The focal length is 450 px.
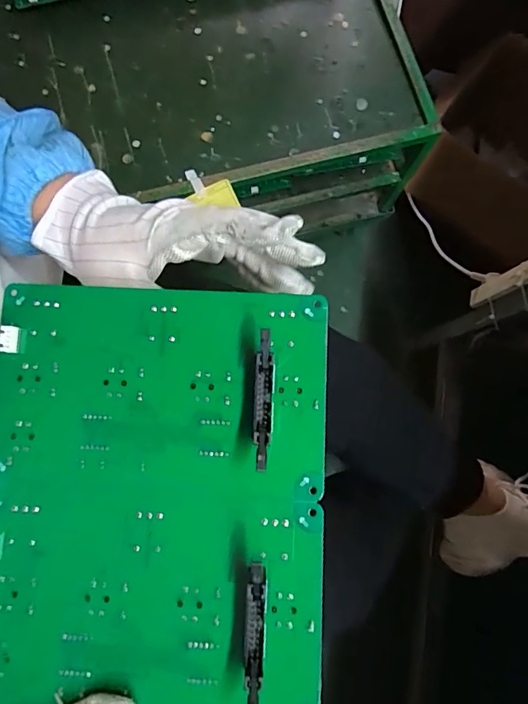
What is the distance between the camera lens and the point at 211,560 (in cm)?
21.8

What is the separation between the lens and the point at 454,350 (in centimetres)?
90.2

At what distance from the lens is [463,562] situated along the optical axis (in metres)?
0.710

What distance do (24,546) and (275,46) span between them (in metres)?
0.800

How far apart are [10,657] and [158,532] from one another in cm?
8.7

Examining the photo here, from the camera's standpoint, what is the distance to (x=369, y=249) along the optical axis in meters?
1.024

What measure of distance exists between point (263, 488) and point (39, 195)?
23.0 cm

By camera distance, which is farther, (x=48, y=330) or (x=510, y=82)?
(x=510, y=82)

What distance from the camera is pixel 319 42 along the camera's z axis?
71.6cm

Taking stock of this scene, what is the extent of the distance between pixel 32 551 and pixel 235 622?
0.102 m

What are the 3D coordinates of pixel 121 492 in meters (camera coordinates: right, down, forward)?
(-0.071, 0.067, 0.220)

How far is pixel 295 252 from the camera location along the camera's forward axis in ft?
0.825

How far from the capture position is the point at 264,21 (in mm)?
715

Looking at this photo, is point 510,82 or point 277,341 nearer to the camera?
point 277,341

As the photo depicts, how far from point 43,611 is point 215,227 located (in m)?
0.204

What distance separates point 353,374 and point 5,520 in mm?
384

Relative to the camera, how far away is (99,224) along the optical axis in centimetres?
25.4

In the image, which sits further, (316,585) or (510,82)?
(510,82)

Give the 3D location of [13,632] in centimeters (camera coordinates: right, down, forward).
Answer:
(-11.9, 13.0, 21.4)

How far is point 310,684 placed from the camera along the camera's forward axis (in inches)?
8.48

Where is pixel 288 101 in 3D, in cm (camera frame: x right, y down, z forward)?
(3.7, -41.5, 70.4)
